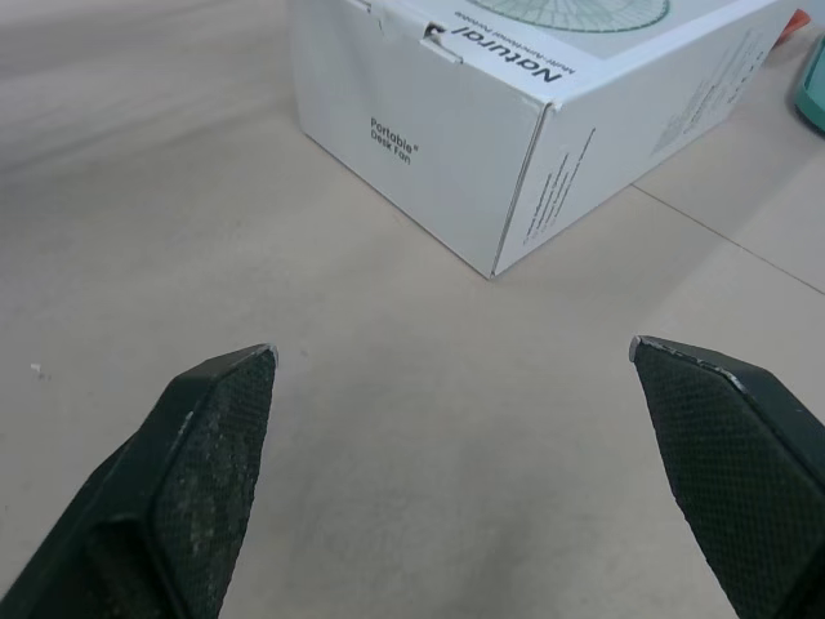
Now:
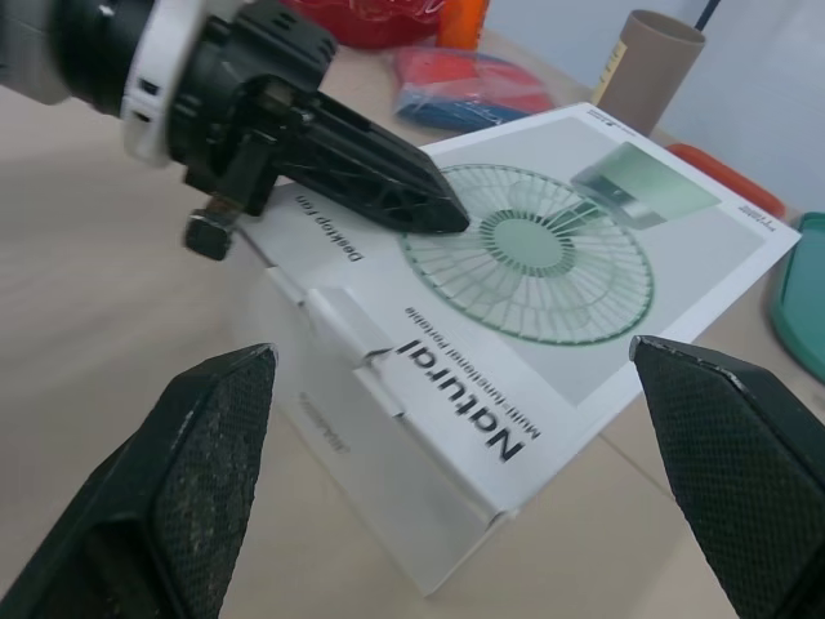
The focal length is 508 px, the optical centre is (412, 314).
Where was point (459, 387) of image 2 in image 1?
[505, 49]
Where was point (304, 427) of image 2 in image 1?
[374, 165]
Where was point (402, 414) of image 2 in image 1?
[461, 61]
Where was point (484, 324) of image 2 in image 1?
[521, 21]
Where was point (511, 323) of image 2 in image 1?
[543, 20]
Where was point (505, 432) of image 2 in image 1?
[547, 70]
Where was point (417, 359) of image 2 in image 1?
[468, 36]
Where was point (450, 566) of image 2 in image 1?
[510, 209]
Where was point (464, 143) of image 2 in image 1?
out of view
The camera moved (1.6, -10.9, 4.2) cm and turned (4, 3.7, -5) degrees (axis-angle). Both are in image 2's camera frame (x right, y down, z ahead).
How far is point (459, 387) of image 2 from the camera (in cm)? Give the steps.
Match in image 1: (505, 49)
Lens distortion: small
Without the rotation = (505, 49) rotated by (-4, -3.7, 5) degrees = (489, 102)
Shift in y = 102 - 387 = -285 px
Pixels from centre = 102 - 314 = -212 px
Depth = (focal length * move down - pixels from centre * move ahead) / shift = (508 * (-10.9) - (-212) * 4.2) / (-285) = (-5537.2 - (-890.4)) / (-285) = -4646.8 / (-285) = 16.3 cm
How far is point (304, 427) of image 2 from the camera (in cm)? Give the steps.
Match in image 1: (374, 165)
Lens distortion: small
Without the rotation = (374, 165) rotated by (-4, -3.7, 5) degrees = (353, 198)
Shift in y = 198 - 427 = -229 px
Pixels from centre = 198 - 314 = -116 px
Depth = (focal length * move down - pixels from centre * move ahead) / shift = (508 * (-10.9) - (-116) * 4.2) / (-229) = (-5537.2 - (-487.2)) / (-229) = -5050 / (-229) = 22.1 cm
